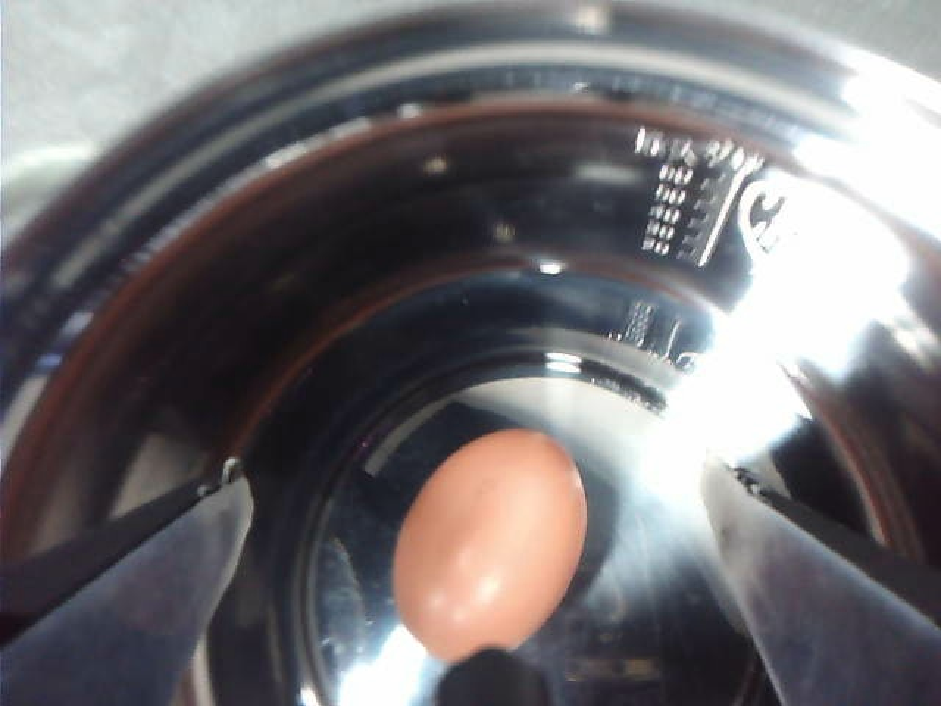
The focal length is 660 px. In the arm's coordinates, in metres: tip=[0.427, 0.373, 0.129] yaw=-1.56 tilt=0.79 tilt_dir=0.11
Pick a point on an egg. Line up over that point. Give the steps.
Egg: at (490, 540)
Where the gripper would land: (488, 497)
Offset right in the picture ≈ 0.001 m
Offset up in the picture ≈ -0.010 m
Picture right, in the arm's axes = (cos(yaw), sin(yaw)) = (cos(-1.56), sin(-1.56)) = (0.011, -1.000)
Picture up, in the arm's axes = (-sin(yaw), cos(yaw)) = (1.000, 0.011)
Move = offset right × picture right + offset up × picture up = 0.001 × (0.011, -1.000) + (-0.010) × (1.000, 0.011) = (-0.010, -0.001) m
Target = tip + move = (0.427, 0.373) + (-0.010, -0.001) = (0.417, 0.372) m
Distance to move = √((-0.010)² + (-0.001)²) = 0.010 m
Already lined up (within 0.02 m)? 0.010 < 0.02, so yes
